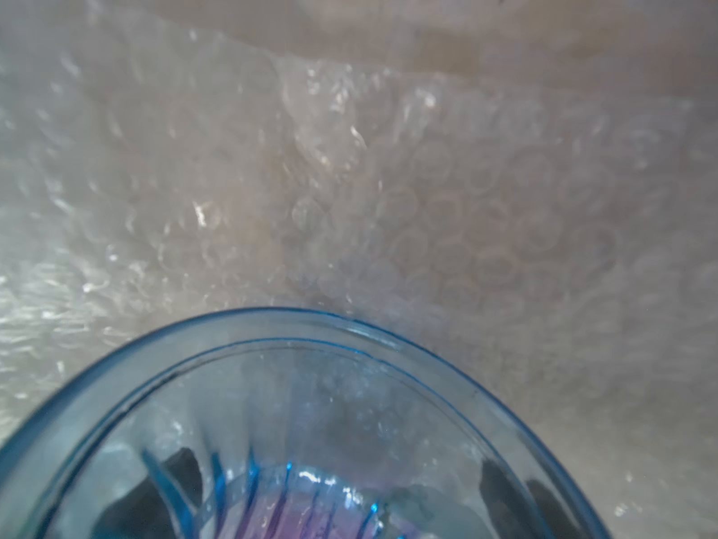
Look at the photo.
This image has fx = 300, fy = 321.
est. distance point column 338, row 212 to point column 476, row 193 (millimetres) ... 39
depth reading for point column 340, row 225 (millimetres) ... 92
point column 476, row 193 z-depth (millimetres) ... 86
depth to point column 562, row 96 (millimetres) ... 77
